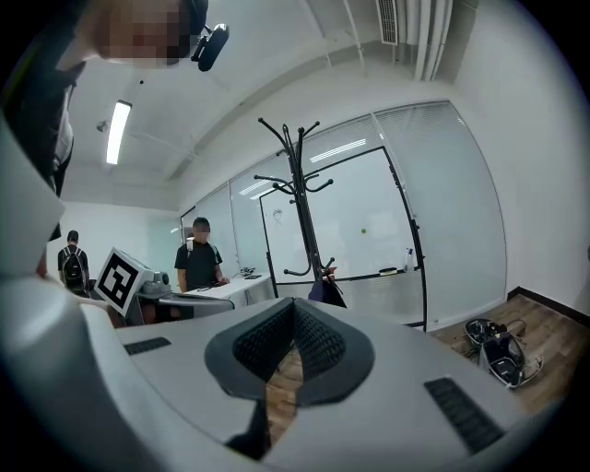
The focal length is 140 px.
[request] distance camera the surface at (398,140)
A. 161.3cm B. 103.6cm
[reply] B
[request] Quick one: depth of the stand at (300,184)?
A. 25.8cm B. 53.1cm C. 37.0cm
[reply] B
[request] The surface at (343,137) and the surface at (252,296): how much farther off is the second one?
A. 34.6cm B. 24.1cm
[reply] A
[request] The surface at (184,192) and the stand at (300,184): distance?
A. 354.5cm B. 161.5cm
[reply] A
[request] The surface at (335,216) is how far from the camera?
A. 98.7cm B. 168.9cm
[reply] A
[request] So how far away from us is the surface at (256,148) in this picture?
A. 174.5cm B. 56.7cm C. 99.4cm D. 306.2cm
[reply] A
